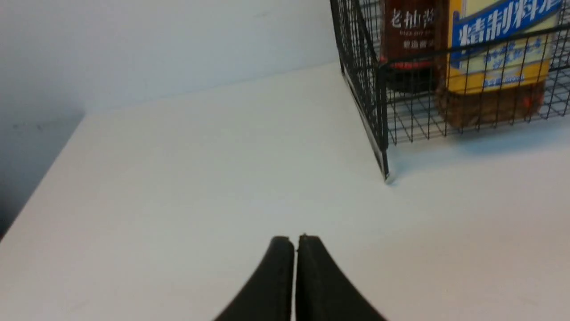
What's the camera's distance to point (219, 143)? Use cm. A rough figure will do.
46cm
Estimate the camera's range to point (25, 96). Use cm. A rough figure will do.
56cm
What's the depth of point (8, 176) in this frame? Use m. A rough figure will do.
0.64m
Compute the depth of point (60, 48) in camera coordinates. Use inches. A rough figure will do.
21in
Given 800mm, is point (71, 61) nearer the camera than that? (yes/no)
yes
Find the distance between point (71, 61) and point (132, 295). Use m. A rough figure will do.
0.36m
